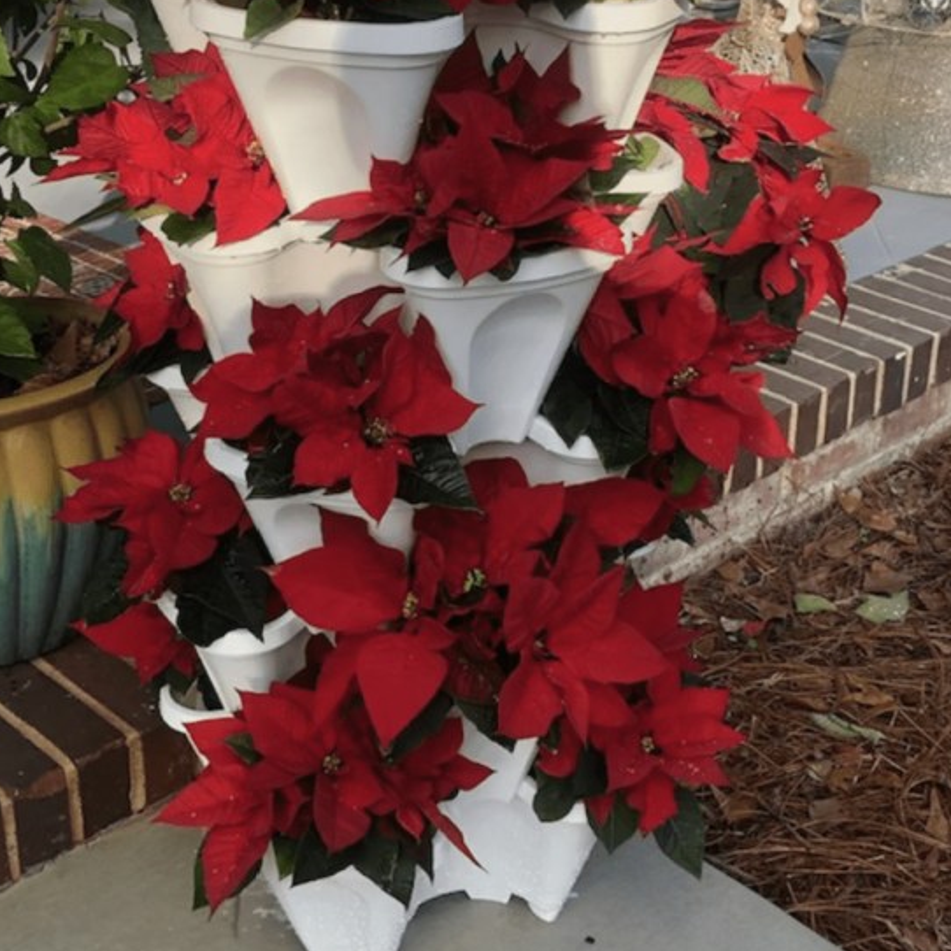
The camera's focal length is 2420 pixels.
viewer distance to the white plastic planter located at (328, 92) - 1.90 m
